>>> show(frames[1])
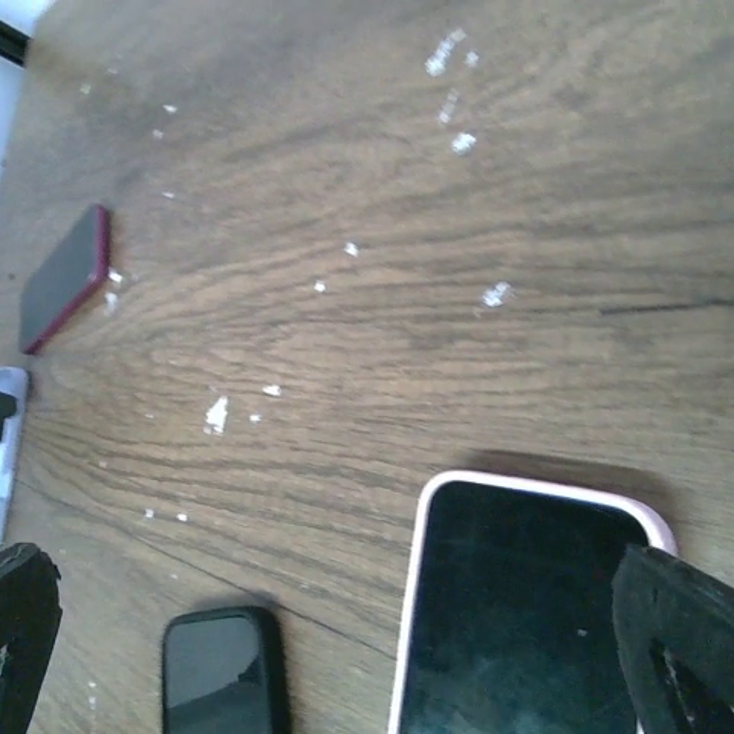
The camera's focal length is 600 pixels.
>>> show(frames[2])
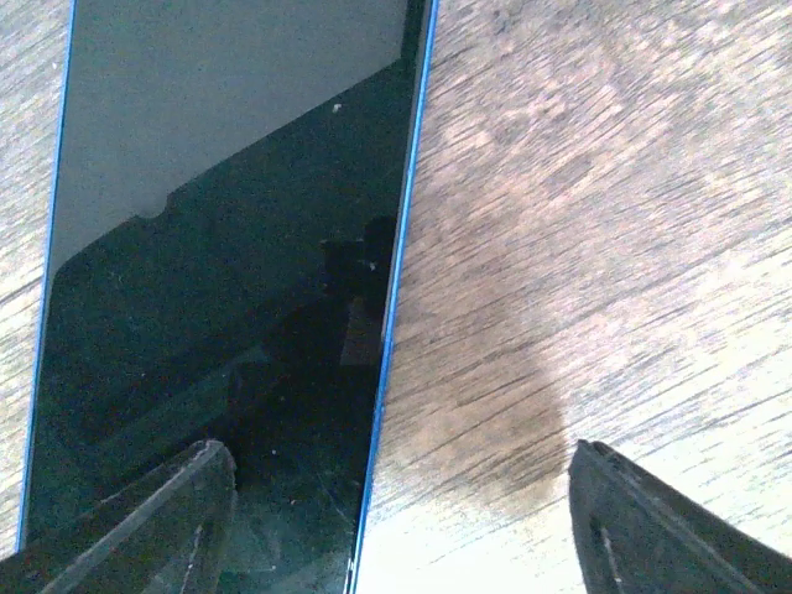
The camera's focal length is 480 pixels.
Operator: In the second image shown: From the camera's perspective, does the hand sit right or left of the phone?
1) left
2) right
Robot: 2
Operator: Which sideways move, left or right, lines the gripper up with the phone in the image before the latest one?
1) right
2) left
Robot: 1
